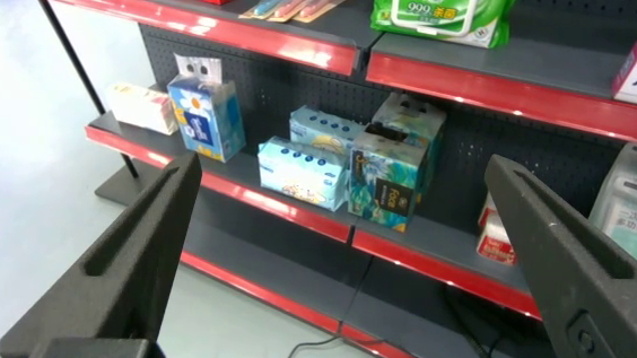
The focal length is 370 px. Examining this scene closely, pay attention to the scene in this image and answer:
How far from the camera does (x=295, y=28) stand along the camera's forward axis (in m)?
0.57

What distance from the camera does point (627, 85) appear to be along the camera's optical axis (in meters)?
0.42

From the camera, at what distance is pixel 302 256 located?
115.6cm

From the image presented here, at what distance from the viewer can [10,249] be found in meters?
1.34

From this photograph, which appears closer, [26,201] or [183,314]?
[183,314]

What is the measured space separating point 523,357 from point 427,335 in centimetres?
24.9

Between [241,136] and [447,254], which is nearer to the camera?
[447,254]

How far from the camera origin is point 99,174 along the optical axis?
1.58 metres

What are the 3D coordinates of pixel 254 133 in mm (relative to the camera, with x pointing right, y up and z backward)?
(-172, 122, -1007)

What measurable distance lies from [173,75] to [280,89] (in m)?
0.36

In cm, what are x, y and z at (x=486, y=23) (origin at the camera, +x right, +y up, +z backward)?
(23.4, 21.7, -51.2)

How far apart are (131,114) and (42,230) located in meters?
0.74

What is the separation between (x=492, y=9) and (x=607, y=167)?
19.31 inches

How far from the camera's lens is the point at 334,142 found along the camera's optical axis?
0.87 metres

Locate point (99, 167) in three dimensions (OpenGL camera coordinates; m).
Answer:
(-0.953, 0.049, -1.608)

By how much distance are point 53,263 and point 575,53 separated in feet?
5.21

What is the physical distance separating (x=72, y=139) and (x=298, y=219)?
1458 millimetres

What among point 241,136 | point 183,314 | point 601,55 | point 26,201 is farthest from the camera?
point 26,201

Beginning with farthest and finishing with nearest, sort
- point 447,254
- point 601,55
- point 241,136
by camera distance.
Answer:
point 241,136 > point 447,254 > point 601,55

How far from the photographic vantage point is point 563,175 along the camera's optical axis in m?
0.80

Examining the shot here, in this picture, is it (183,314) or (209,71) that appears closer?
(209,71)

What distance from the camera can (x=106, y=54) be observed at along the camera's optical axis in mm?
2311

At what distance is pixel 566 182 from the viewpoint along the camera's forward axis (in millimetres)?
809
